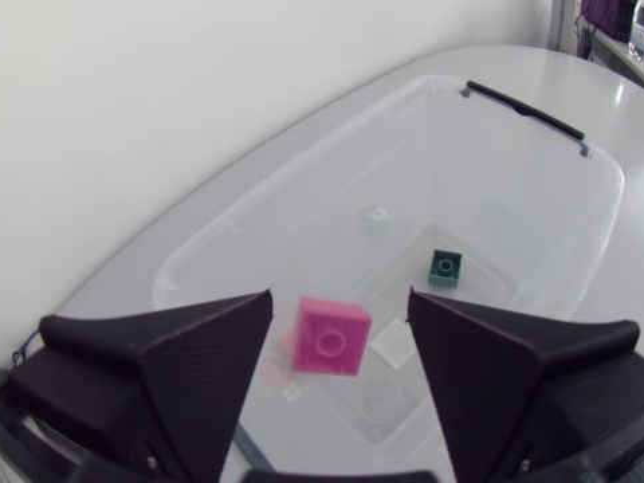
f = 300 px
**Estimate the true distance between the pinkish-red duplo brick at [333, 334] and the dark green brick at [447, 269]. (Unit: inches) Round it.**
9 in

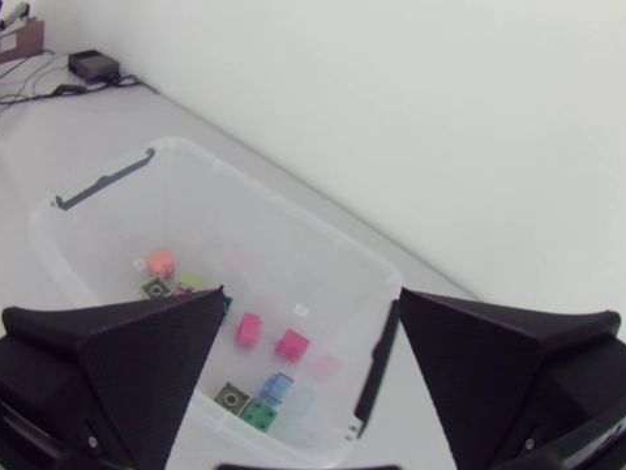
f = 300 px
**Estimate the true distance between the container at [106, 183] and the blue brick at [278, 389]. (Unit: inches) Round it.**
11 in

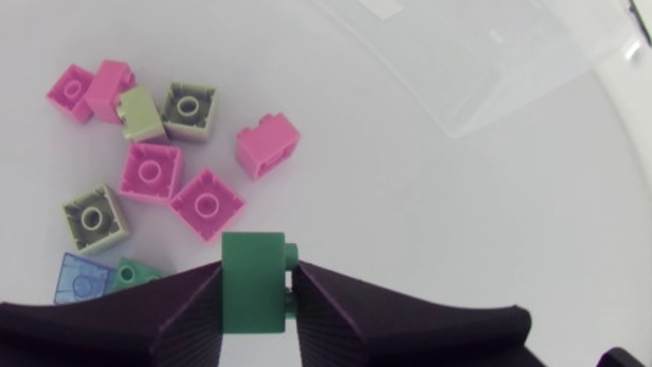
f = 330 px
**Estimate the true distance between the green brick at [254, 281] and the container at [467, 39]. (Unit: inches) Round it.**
13 in

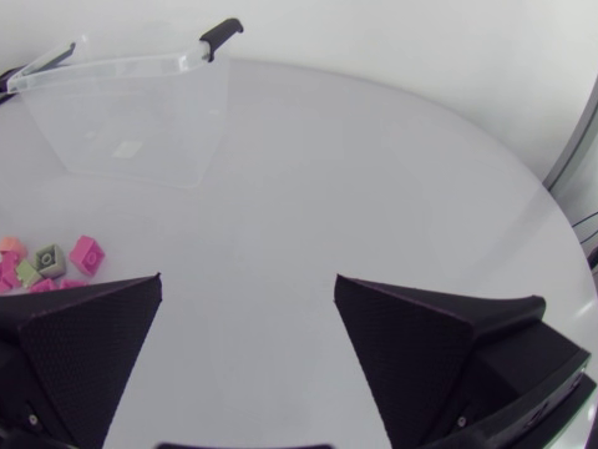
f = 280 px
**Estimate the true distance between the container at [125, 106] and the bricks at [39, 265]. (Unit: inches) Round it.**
8 in

